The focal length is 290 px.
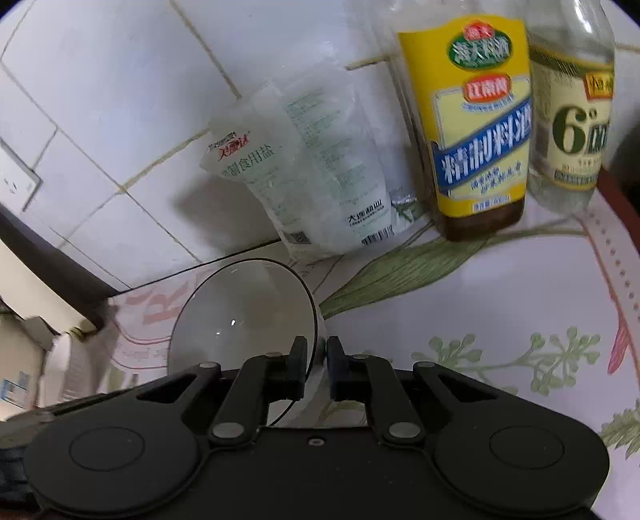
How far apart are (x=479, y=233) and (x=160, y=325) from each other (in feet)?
1.08

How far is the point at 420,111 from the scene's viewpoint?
136 mm

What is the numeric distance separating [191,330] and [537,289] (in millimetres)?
241

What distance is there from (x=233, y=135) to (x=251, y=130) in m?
0.01

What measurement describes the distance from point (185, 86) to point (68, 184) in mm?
173

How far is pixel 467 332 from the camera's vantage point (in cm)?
17.5

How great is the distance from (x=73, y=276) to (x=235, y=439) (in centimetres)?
45.1

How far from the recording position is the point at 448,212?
18.7 centimetres

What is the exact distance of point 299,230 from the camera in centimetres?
20.7

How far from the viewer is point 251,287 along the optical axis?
0.628 feet

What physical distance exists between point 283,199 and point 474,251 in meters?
0.14

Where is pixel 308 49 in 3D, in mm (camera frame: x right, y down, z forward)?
(-5, -142, 146)

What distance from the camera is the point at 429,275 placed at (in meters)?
0.21

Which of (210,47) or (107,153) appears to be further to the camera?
(107,153)

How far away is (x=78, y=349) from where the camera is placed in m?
0.29

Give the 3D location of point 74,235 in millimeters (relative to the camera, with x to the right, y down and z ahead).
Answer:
(-298, -52, 276)

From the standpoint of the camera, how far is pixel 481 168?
15.0 cm

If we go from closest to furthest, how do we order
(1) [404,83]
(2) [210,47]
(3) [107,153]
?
(2) [210,47] → (1) [404,83] → (3) [107,153]

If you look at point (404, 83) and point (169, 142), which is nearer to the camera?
point (404, 83)

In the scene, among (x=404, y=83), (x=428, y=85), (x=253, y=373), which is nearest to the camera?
(x=253, y=373)

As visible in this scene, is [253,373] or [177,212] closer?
[253,373]

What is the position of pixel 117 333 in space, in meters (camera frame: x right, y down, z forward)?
(-0.271, 0.076, 0.337)

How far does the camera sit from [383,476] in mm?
45
